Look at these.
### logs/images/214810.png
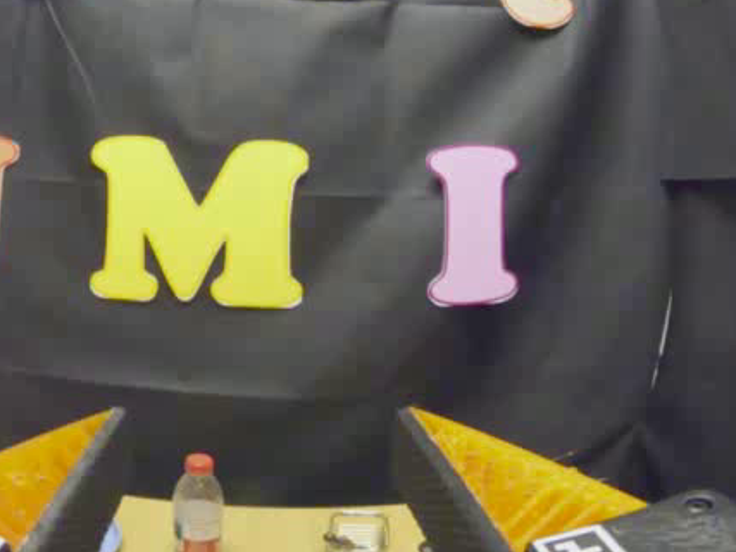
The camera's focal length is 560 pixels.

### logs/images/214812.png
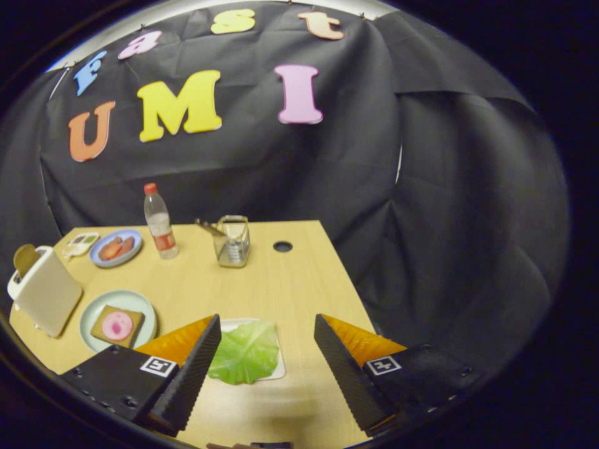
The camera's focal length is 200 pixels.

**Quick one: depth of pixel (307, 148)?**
698 millimeters

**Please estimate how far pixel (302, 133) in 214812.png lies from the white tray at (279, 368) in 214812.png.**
770 millimeters

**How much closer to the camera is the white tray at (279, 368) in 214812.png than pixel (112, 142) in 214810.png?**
580 millimeters

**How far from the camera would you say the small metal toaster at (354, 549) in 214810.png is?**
644 millimeters

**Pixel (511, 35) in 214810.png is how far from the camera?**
880 millimeters

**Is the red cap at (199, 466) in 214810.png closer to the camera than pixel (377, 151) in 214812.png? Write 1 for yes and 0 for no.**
1

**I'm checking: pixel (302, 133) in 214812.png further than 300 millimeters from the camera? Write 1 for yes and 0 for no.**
1

